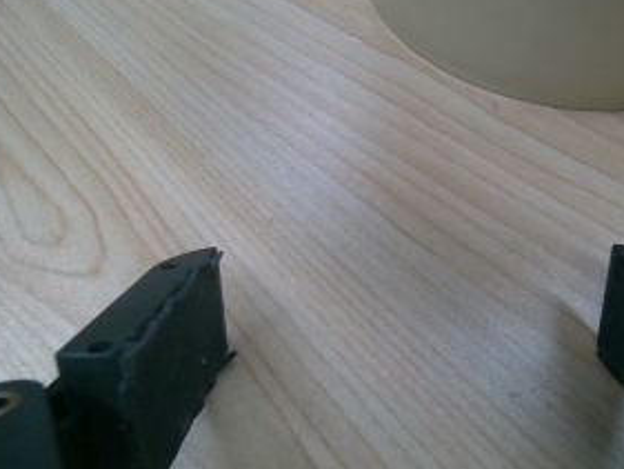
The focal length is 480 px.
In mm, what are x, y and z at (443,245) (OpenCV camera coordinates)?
(30, 3, 109)

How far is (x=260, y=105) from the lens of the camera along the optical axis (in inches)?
5.34

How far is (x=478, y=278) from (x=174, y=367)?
67 millimetres

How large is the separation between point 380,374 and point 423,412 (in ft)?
0.04

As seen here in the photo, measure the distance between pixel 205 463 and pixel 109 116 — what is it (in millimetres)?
95

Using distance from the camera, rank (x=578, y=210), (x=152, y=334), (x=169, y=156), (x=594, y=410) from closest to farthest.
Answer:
(x=152, y=334) → (x=594, y=410) → (x=578, y=210) → (x=169, y=156)

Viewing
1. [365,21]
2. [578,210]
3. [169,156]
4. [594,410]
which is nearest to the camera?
[594,410]

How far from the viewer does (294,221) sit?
0.12 metres

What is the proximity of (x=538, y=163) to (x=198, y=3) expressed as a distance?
0.12 metres

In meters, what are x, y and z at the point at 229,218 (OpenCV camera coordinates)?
(-0.019, -0.004, 0.118)

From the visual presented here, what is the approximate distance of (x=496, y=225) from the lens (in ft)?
0.36

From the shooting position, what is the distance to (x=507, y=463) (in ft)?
0.28

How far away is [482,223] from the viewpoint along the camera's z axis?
0.11 meters

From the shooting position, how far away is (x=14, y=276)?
0.382 feet

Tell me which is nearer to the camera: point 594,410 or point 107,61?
point 594,410

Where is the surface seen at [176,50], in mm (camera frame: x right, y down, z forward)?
(-40, -55, 150)

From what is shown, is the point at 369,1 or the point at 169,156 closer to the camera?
the point at 169,156

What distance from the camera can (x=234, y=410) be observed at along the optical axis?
0.10 meters

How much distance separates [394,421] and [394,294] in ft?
0.09

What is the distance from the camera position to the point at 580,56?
0.11 meters

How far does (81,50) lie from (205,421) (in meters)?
0.12

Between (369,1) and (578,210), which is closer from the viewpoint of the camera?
(578,210)

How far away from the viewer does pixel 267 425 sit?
3.69 inches
